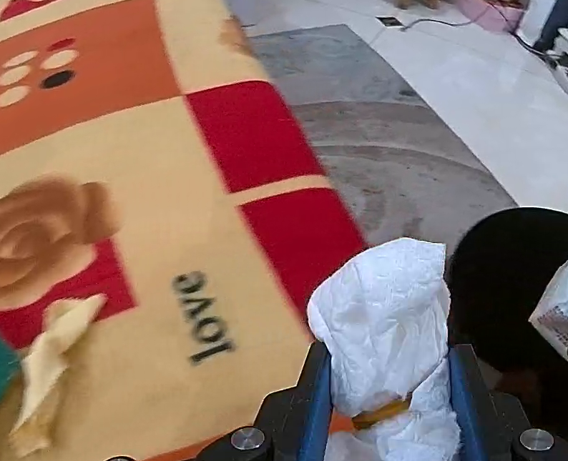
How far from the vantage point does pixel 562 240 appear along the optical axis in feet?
1.03

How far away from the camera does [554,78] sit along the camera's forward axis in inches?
54.60

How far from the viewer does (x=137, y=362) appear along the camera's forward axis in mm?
219

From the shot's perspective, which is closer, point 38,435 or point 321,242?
point 38,435

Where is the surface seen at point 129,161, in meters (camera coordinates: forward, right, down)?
(0.308, -0.115, -0.050)

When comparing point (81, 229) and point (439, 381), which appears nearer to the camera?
point (439, 381)

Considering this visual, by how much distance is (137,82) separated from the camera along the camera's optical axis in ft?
1.22

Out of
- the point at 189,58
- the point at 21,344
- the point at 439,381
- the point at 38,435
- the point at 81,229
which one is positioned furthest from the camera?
the point at 189,58

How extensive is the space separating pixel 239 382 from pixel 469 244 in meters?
0.19

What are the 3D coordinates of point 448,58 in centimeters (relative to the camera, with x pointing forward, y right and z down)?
(137.7, 54.4, -60.8)

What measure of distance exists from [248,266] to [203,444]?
104 mm

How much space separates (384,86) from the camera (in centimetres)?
122.5

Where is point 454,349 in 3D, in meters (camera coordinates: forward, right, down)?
(0.101, 0.041, 0.030)

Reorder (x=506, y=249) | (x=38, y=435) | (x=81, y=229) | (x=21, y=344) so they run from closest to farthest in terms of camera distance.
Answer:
1. (x=38, y=435)
2. (x=21, y=344)
3. (x=81, y=229)
4. (x=506, y=249)

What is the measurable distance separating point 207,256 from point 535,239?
0.26 meters

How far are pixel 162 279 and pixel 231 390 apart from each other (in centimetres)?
7.7

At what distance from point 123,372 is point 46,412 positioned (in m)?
0.05

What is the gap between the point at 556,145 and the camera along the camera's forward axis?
44.15 inches

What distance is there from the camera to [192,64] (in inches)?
15.29

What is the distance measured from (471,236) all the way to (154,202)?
221 millimetres

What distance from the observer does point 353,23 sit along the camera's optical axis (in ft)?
4.89

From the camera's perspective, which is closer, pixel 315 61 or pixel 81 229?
pixel 81 229

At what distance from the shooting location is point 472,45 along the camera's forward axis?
147.0 cm
